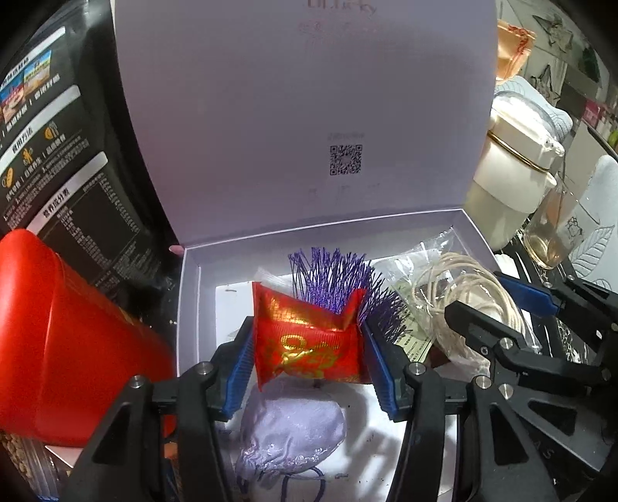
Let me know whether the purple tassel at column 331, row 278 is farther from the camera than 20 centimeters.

no

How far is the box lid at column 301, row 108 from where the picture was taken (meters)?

Close to 0.097 meters.

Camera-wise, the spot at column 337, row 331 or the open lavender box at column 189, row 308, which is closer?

That's the spot at column 337, row 331.

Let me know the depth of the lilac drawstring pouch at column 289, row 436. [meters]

It's 0.101 meters away.

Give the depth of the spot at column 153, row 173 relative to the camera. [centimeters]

Estimated at 10.3 centimeters.

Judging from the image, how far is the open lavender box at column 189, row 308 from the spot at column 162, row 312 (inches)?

Estimated: 2.7 inches.

